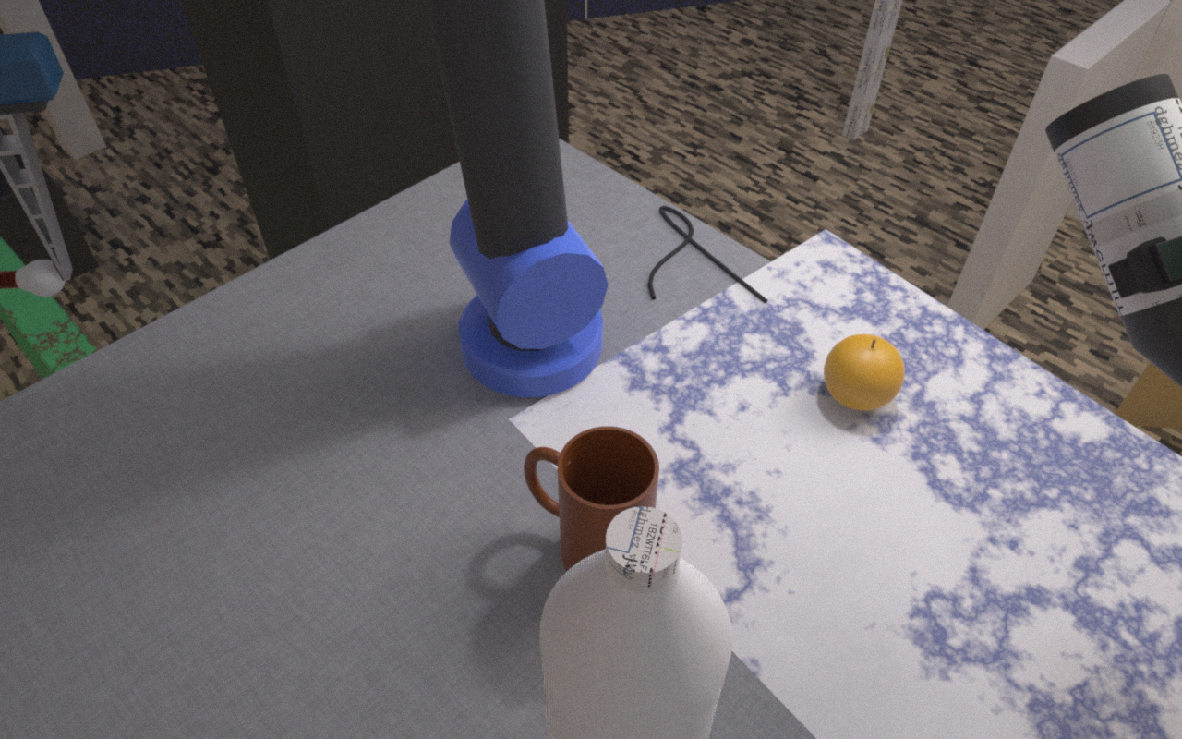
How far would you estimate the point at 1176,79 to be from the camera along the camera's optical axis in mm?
2133

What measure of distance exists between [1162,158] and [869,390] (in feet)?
1.021

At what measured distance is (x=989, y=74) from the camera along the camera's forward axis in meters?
3.038

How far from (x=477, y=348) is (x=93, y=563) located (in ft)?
1.145

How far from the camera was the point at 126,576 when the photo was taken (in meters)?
0.680

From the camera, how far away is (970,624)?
0.656 m

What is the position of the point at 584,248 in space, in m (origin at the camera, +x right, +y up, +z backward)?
(-0.005, 0.099, -0.727)

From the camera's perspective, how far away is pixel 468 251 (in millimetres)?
749

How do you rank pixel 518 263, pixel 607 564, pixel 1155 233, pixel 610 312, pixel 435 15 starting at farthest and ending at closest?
1. pixel 610 312
2. pixel 518 263
3. pixel 435 15
4. pixel 1155 233
5. pixel 607 564

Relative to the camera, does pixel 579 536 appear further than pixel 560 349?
No

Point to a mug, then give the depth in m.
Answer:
[597,479], 0.678 m

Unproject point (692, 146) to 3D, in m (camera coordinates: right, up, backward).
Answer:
(0.313, 0.691, -2.737)

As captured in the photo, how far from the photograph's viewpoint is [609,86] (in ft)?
9.759

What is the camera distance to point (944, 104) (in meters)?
2.905

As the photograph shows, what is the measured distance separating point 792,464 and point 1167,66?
79.14 inches

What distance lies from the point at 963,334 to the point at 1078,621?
0.299 m

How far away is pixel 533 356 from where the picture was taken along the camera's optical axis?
2.594 feet

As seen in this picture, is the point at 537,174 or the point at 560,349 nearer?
the point at 537,174
